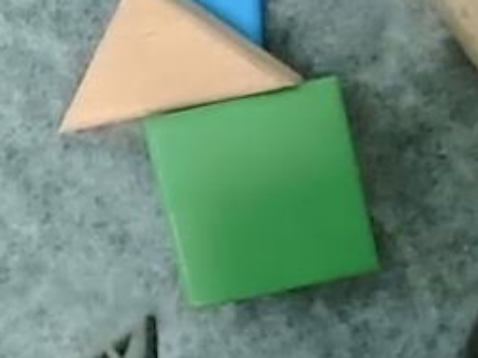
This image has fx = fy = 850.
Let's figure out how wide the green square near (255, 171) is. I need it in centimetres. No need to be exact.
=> 3 centimetres
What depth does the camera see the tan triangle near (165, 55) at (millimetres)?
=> 136 millimetres
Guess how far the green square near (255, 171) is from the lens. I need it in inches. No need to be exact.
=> 5 inches
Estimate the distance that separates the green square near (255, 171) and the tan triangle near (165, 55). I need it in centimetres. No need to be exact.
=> 2 centimetres
